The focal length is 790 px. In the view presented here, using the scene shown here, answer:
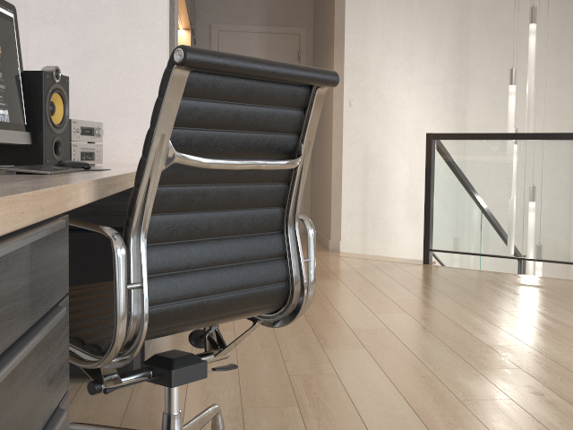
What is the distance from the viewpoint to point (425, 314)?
4057 mm

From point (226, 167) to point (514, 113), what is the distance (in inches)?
218

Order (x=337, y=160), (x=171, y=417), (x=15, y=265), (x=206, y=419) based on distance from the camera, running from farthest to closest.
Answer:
(x=337, y=160) → (x=206, y=419) → (x=171, y=417) → (x=15, y=265)

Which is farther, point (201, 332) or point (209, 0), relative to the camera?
point (209, 0)

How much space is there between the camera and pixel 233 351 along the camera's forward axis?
10.8ft

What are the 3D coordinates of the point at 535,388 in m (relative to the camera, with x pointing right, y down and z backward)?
(0.88, 0.61, -2.75)

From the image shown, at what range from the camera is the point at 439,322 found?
3.88 m

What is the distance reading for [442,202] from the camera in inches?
233

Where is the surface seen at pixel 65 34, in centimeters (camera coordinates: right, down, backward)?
(-96, -79, -356)

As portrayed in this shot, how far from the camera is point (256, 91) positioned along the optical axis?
163 centimetres

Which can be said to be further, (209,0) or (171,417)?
(209,0)

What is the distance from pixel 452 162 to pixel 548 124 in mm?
3151

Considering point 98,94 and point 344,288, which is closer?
point 98,94

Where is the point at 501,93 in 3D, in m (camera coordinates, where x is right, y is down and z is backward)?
(2.32, -1.31, -8.42)

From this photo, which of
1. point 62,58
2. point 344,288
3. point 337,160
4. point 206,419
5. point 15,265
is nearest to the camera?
point 15,265

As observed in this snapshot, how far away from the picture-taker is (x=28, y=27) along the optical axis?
11.6ft

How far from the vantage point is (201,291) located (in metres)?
1.64

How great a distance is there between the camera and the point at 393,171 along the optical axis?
24.1 feet

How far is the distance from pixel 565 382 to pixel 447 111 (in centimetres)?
554

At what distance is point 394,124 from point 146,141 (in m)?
6.01

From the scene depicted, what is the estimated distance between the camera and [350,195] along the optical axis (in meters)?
6.83

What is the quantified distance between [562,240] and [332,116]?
232cm

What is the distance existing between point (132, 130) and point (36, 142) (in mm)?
844
